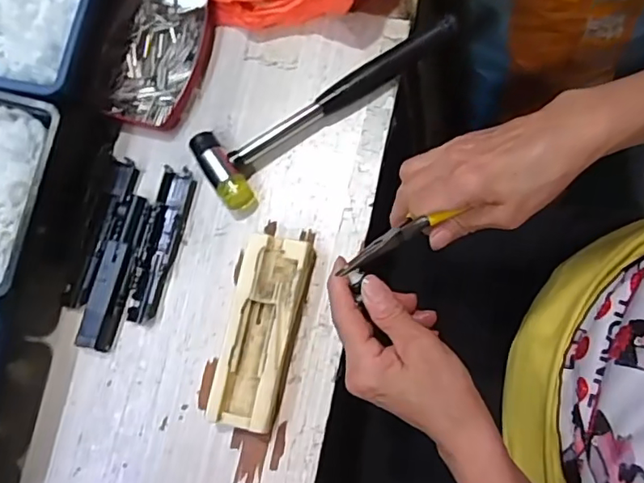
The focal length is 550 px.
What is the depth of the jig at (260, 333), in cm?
39.5
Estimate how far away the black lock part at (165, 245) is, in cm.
41.6
